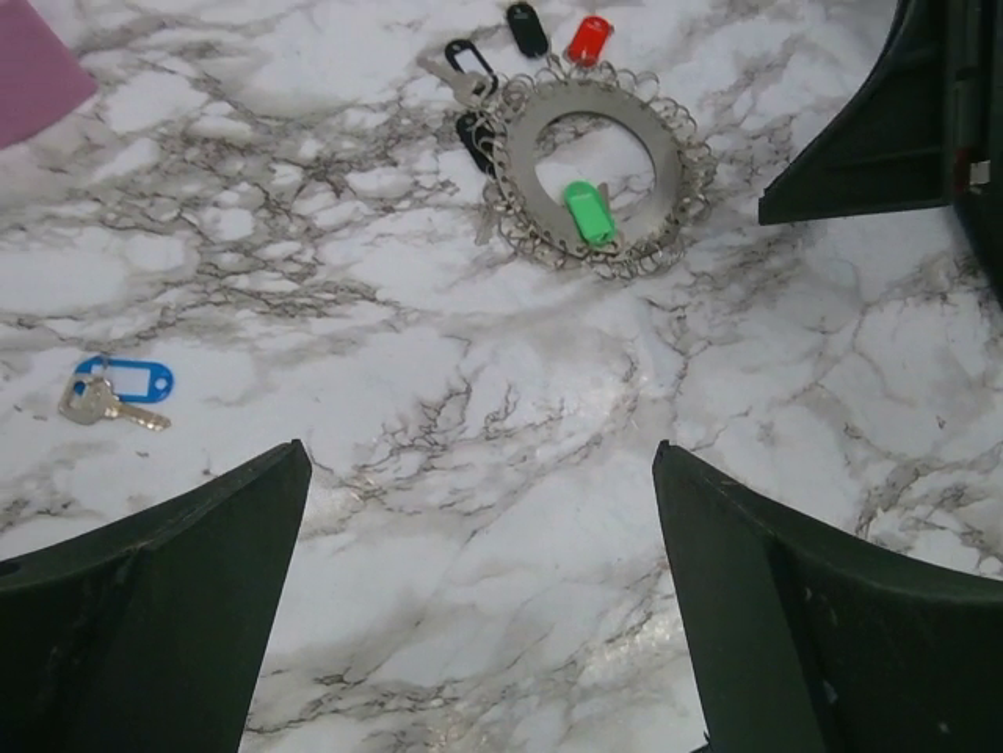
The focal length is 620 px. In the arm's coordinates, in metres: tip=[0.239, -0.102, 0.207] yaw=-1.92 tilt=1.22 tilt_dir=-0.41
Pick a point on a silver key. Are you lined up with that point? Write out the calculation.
Silver key: at (96, 403)
Spot straight below the gripper: (435, 536)
Offset right in the picture ≈ -0.179 m
Offset up in the picture ≈ 0.064 m
Picture right, in the arm's axes = (cos(yaw), sin(yaw)) = (cos(-1.92), sin(-1.92)) = (-0.342, -0.940)
Picture up, in the arm's axes = (-sin(yaw), cos(yaw)) = (0.940, -0.342)
Move = offset right · picture right + offset up · picture up = -0.179 · (-0.342, -0.940) + 0.064 · (0.940, -0.342) = (0.121, 0.146) m
Target = tip + move = (0.239, -0.102) + (0.121, 0.146) = (0.360, 0.044) m
Distance to move = √(0.121² + 0.146²) = 0.190 m
Lined up (within 0.02 m)? 0.190 ≥ 0.02, so no
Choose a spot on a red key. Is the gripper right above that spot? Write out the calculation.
Red key: at (593, 32)
Spot straight below the gripper: (435, 536)
Offset right in the picture ≈ 0.100 m
Offset up in the picture ≈ 0.353 m
Picture right, in the arm's axes = (cos(yaw), sin(yaw)) = (cos(-1.92), sin(-1.92)) = (-0.342, -0.940)
Picture up, in the arm's axes = (-sin(yaw), cos(yaw)) = (0.940, -0.342)
Move = offset right · picture right + offset up · picture up = 0.100 · (-0.342, -0.940) + 0.353 · (0.940, -0.342) = (0.298, -0.215) m
Target = tip + move = (0.239, -0.102) + (0.298, -0.215) = (0.537, -0.317) m
Distance to move = √(0.298² + (-0.215)²) = 0.367 m
Lined up (within 0.02 m)? 0.367 ≥ 0.02, so no
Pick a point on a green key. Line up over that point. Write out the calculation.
Green key: at (586, 204)
Spot straight below the gripper: (435, 536)
Offset right in the picture ≈ 0.090 m
Offset up in the picture ≈ 0.207 m
Picture right, in the arm's axes = (cos(yaw), sin(yaw)) = (cos(-1.92), sin(-1.92)) = (-0.342, -0.940)
Picture up, in the arm's axes = (-sin(yaw), cos(yaw)) = (0.940, -0.342)
Move = offset right · picture right + offset up · picture up = 0.090 · (-0.342, -0.940) + 0.207 · (0.940, -0.342) = (0.164, -0.155) m
Target = tip + move = (0.239, -0.102) + (0.164, -0.155) = (0.403, -0.257) m
Distance to move = √(0.164² + (-0.155)²) = 0.226 m
Lined up to begin with (within 0.02 m)? 0.226 ≥ 0.02, so no
